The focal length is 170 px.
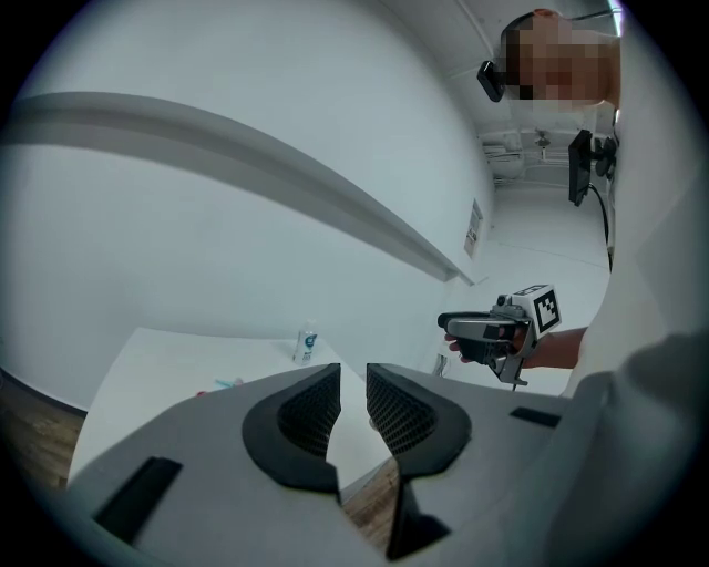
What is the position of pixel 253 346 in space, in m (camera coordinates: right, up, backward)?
(-0.402, -0.246, -0.576)

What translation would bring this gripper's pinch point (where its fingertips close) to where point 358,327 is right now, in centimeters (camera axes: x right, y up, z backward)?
(1.1, -22.4, -92.9)

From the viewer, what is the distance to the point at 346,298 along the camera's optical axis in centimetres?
92.6

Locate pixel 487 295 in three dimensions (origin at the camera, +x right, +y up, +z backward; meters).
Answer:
(1.728, -0.149, -1.844)

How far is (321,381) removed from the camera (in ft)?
0.283

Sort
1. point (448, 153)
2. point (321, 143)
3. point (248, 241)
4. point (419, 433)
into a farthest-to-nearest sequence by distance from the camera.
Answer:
point (448, 153) → point (248, 241) → point (321, 143) → point (419, 433)

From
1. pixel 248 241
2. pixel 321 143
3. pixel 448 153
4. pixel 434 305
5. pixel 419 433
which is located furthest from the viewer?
pixel 434 305

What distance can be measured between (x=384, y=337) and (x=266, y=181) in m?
1.217

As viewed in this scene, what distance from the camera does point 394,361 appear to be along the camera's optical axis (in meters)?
1.435

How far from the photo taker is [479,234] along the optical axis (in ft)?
5.609

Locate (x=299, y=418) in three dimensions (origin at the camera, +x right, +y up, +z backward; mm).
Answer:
(-27, -66, -67)

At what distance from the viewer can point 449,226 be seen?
3.804ft

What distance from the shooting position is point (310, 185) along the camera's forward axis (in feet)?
2.181

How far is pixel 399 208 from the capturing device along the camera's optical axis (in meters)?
0.794

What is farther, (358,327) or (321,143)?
(358,327)

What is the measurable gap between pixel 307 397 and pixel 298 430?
0.018 m

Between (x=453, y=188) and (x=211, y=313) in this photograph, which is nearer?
(x=211, y=313)

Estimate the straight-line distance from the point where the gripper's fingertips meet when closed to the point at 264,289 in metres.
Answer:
0.668

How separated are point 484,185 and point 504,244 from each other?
2.709 ft

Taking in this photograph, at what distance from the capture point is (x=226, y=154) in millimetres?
434

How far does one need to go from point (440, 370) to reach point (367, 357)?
4.774 feet

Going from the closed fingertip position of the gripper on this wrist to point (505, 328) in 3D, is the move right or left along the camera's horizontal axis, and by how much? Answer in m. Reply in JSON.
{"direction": "right", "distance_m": 0.193}

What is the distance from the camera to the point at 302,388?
75mm

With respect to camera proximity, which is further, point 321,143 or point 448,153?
point 448,153

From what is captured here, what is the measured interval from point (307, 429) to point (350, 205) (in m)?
0.877

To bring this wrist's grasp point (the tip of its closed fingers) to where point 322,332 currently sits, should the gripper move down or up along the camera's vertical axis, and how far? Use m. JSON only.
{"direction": "down", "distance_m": 0.216}

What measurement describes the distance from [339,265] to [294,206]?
14.06 inches
